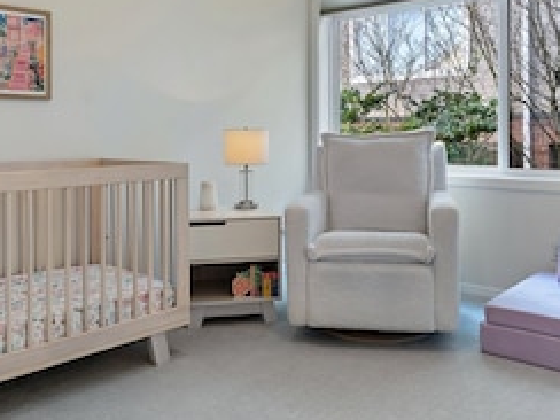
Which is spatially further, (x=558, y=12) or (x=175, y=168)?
(x=558, y=12)

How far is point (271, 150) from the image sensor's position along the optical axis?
4232mm

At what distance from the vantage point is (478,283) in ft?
12.3

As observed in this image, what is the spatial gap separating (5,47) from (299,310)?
6.33 feet

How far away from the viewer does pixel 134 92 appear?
3459mm

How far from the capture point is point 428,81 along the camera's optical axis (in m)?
4.03

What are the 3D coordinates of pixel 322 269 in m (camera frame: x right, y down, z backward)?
(0.22, 0.27, -3.03)

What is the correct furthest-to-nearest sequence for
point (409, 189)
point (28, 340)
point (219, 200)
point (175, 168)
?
point (219, 200) → point (409, 189) → point (175, 168) → point (28, 340)

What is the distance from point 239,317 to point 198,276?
0.36 m

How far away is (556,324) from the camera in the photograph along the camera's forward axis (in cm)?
266

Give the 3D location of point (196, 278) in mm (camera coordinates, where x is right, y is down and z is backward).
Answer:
(-480, 375, -3640)

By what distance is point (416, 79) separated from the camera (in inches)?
161

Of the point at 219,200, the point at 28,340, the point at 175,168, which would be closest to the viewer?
the point at 28,340

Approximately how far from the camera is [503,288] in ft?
11.9

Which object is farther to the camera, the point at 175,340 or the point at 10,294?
the point at 175,340

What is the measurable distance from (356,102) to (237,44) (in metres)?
1.01

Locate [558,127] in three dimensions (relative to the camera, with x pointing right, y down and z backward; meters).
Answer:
(1.64, -0.50, -3.45)

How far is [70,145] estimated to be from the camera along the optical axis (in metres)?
3.23

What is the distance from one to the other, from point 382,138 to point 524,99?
3.11ft

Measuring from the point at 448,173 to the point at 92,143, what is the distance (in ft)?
7.13

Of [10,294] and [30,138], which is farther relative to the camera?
[30,138]

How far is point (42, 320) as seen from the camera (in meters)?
2.46

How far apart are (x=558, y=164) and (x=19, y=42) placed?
3.01 metres
